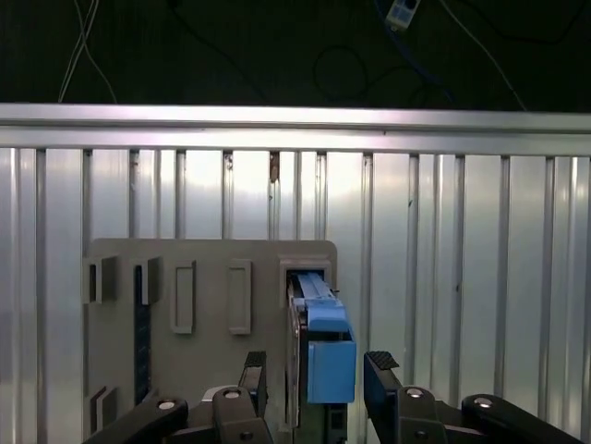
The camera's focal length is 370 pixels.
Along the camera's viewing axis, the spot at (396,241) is 316 mm out.
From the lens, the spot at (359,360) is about 317 mm away.
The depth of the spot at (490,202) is 316 mm.
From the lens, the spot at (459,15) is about 1135 mm away.
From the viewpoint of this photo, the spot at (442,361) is 318 mm away.
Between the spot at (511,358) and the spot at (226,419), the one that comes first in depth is the spot at (226,419).
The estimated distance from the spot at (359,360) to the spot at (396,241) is 107 mm.
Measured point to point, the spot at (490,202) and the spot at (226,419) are 299 mm apart.
